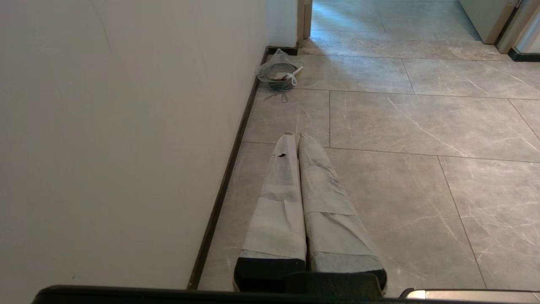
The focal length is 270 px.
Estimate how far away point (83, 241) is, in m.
0.369
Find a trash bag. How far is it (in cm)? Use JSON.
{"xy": [278, 73], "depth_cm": 131.3}
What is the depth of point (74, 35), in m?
0.329
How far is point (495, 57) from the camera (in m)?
1.546
